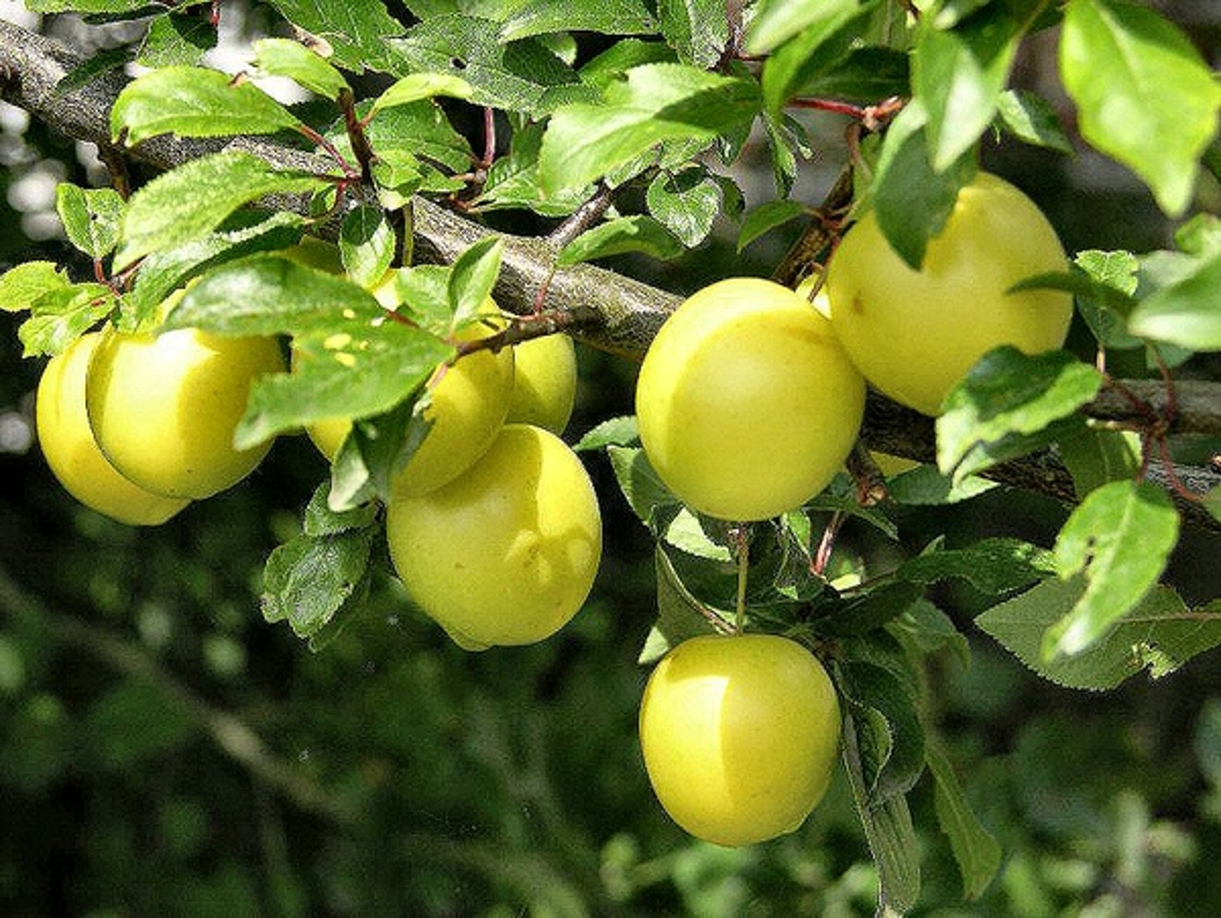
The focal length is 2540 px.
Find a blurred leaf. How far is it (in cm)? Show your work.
Location: (200, 200)
Edge pixels: (123, 233), (324, 180)
Size in the image = sqrt((324 - 123)**2 + (233 - 180)**2) = 208 px
Real size ~ 3.0 cm
Depth = focal length * real size / size in the image = 2540 * 3.0 / 208 = 36.6 cm
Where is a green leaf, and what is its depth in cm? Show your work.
Location: (642, 121)
Edge pixels: (540, 157), (753, 82)
Size in the image = sqrt((753 - 540)**2 + (157 - 82)**2) = 226 px
Real size ~ 3.1 cm
Depth = focal length * real size / size in the image = 2540 * 3.1 / 226 = 34.8 cm
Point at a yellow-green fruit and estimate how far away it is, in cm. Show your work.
Location: (747, 402)
Edge pixels: (745, 520), (749, 277)
Size in the image = sqrt((749 - 745)**2 + (520 - 277)**2) = 243 px
Real size ~ 3.5 cm
Depth = focal length * real size / size in the image = 2540 * 3.5 / 243 = 36.6 cm
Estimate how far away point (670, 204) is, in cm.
45.0
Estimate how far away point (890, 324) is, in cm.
34.5
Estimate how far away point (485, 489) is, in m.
0.411
